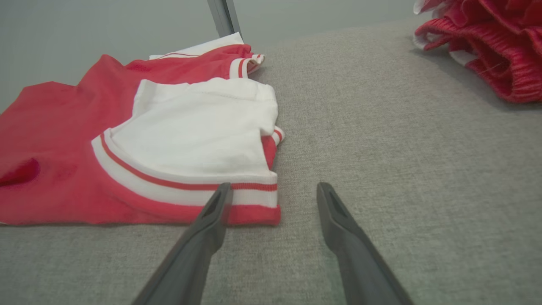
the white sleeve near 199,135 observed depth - 13.6 centimetres.
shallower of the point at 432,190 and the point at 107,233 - The point at 432,190.
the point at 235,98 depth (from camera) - 16.0 centimetres.
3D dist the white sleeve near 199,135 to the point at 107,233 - 8.3 centimetres.
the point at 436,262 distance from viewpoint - 8.5 centimetres.
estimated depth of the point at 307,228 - 10.5 centimetres.
